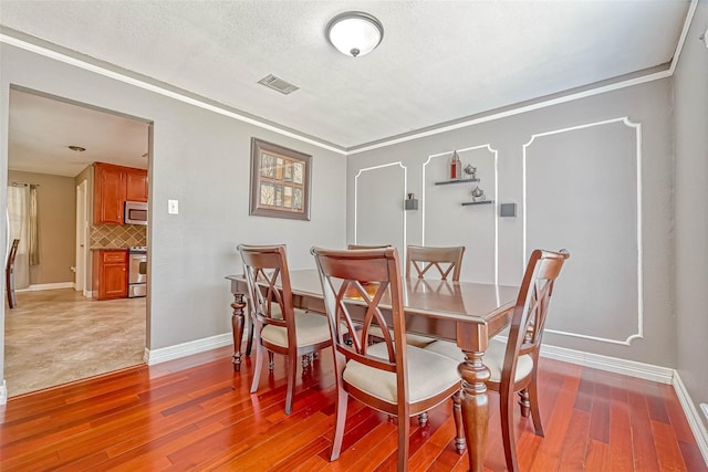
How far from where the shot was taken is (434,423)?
169cm

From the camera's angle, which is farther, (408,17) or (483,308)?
(408,17)

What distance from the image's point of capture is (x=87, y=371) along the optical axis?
2.28 m

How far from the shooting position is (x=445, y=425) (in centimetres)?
167

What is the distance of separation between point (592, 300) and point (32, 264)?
8.58 meters

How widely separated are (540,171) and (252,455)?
2.92 meters

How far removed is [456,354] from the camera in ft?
5.25

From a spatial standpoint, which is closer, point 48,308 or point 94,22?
point 94,22

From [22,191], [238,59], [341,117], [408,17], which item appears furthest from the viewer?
[22,191]

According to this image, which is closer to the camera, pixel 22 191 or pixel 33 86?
pixel 33 86

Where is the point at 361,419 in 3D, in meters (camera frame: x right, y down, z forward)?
(0.04, 1.01, 1.71)

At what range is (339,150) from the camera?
4188 mm

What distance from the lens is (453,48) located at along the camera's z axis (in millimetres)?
2033

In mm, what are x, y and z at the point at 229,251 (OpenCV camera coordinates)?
(-1206, 150, 3014)

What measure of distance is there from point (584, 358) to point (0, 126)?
427 cm

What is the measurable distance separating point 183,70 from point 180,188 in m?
0.92

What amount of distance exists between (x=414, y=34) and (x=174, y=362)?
2.95 m

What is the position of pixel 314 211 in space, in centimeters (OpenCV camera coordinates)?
(-49, -30, 388)

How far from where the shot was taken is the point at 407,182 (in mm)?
3656

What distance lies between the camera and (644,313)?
2.26 m

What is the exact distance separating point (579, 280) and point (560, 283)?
132mm

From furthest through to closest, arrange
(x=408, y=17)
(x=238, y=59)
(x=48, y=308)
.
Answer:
1. (x=48, y=308)
2. (x=238, y=59)
3. (x=408, y=17)

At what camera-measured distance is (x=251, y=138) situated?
3184 mm
